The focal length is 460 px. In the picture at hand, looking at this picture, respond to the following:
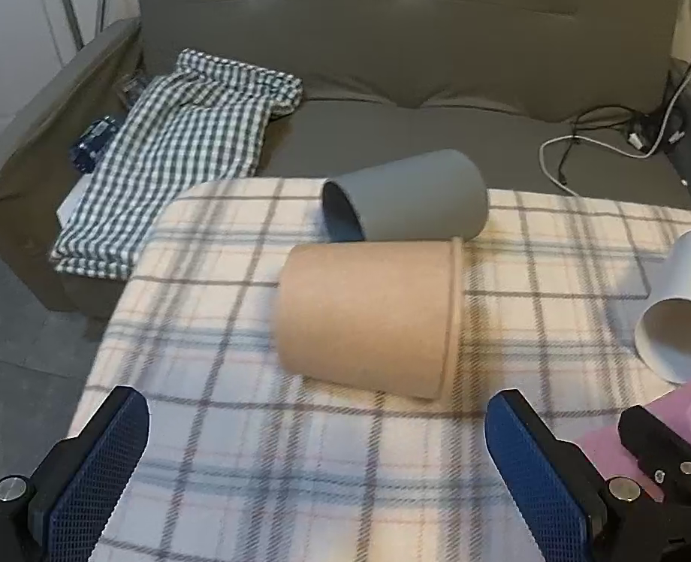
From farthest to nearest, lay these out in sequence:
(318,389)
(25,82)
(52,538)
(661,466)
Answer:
(25,82) > (318,389) > (661,466) > (52,538)

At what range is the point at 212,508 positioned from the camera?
0.214 metres

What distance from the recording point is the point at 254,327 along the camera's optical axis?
292mm

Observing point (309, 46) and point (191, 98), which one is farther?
point (309, 46)

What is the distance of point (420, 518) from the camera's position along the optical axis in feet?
0.703

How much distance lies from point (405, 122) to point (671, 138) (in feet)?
1.955

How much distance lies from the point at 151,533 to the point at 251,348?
128 millimetres

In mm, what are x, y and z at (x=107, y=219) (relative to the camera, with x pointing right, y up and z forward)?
(-361, 93, 632)

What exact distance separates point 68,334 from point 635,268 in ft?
3.390

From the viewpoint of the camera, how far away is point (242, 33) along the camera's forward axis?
2.695ft

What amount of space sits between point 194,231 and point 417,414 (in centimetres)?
21.9

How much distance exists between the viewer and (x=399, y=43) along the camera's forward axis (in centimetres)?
81.0

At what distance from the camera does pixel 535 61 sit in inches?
31.28

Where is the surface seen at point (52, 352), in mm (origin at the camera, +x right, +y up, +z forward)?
(-642, -164, 864)

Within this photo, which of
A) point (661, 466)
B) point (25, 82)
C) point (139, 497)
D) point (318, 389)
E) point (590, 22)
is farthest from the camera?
point (25, 82)

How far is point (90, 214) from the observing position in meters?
0.634

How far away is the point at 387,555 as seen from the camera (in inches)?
7.91

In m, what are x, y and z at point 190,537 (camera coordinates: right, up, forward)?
(-0.078, -0.133, 0.203)

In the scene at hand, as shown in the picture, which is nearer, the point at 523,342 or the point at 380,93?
the point at 523,342

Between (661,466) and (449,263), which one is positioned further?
(449,263)

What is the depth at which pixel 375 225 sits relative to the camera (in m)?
0.271

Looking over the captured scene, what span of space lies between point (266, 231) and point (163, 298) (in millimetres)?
95
